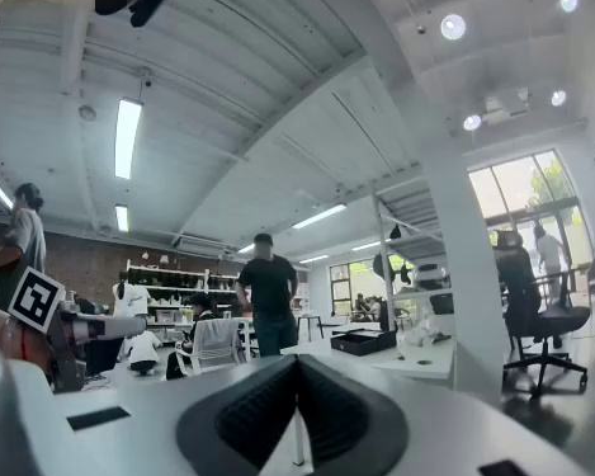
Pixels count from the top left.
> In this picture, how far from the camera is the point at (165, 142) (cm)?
209.0 cm
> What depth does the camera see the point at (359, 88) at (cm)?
165.7 cm
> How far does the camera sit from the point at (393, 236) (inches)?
81.7 in
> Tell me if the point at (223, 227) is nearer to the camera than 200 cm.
no
